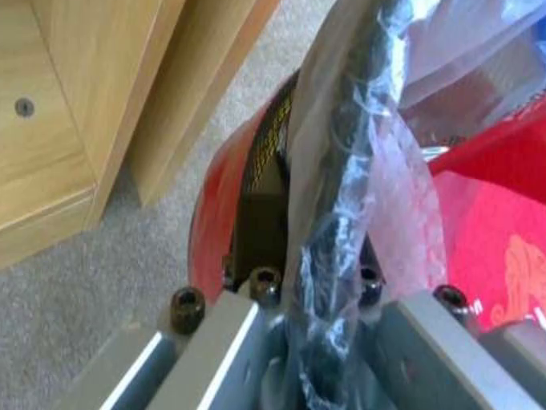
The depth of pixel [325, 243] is 3.6 in.
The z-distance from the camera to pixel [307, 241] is 3.6 in.
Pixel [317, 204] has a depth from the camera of 3.6 in.
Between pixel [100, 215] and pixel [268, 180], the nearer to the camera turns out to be pixel [268, 180].
